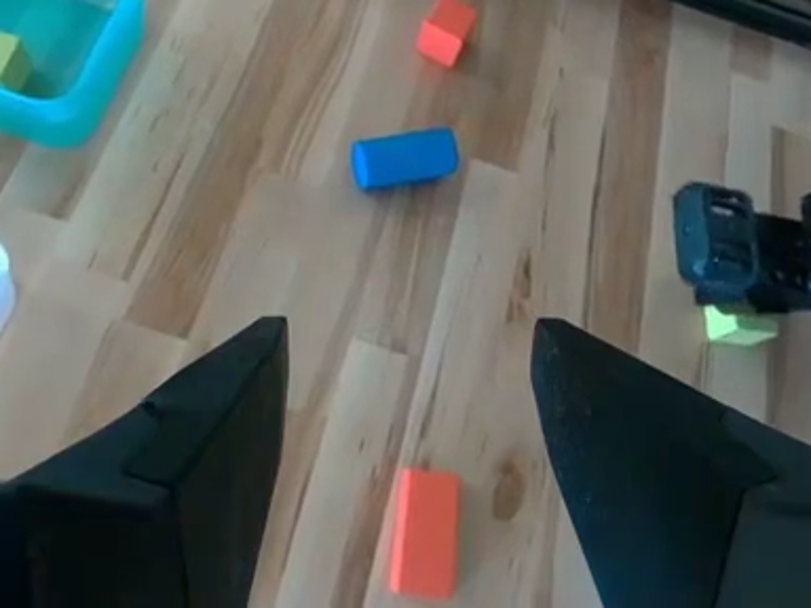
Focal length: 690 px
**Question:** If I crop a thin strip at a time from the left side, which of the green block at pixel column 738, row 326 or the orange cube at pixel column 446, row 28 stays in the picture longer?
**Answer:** The green block.

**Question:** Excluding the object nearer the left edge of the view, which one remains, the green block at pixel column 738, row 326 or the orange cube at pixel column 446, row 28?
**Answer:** The green block.

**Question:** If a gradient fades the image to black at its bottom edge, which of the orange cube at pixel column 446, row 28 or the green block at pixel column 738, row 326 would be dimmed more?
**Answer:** The green block.

